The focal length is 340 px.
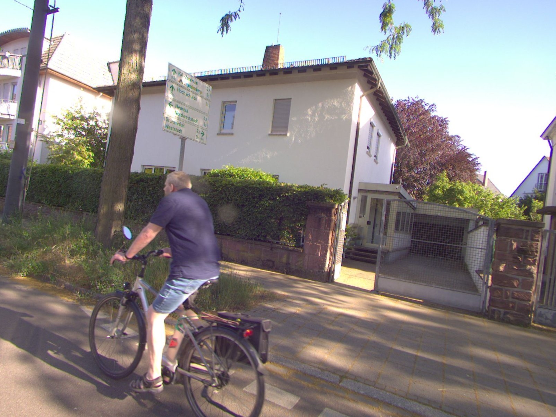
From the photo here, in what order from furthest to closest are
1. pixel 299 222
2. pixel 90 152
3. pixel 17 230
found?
pixel 90 152 > pixel 299 222 > pixel 17 230

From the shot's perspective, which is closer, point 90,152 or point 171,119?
point 171,119

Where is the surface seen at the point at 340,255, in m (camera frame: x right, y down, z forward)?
(1.57, 1.15, 8.68)

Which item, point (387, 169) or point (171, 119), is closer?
point (171, 119)

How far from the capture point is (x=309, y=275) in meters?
8.01

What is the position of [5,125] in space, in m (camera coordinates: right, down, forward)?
(-18.71, -5.47, 23.09)

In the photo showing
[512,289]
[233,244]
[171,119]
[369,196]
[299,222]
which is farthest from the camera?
[369,196]

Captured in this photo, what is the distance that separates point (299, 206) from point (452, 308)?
151 inches

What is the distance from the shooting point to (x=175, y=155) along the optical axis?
16.9 m

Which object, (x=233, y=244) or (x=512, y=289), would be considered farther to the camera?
(x=512, y=289)

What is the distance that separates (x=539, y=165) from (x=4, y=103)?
209 ft

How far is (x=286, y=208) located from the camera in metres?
8.34

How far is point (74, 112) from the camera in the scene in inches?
821

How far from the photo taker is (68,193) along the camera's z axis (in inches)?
485

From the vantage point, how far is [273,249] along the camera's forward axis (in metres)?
8.51

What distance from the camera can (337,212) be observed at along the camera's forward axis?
8149 mm

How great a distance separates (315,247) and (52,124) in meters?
22.6

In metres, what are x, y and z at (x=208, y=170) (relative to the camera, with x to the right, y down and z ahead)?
(-3.24, -1.70, 15.98)

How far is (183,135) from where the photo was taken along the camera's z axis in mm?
5577

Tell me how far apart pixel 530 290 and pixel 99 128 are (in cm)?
2284

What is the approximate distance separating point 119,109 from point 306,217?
14.9 feet

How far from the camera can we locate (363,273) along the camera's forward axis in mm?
10296

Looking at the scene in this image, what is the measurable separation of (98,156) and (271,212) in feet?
50.4
